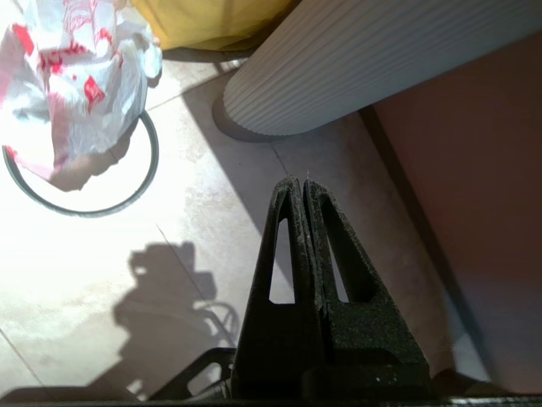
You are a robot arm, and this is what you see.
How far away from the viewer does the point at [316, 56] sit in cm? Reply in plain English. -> Roughly 42.9 centimeters from the viewpoint.
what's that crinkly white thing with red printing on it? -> a plastic bag
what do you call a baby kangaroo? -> a baby kangaroo is called a joey.
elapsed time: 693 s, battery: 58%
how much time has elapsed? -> 693 seconds have elapsed.
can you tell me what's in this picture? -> a black gripper points down at a light tiled floor, with a pale ribbed column, a white and red plastic bag, a dark ring, something yellow and a shadow around it.
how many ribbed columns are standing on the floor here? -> there's one ribbed column.
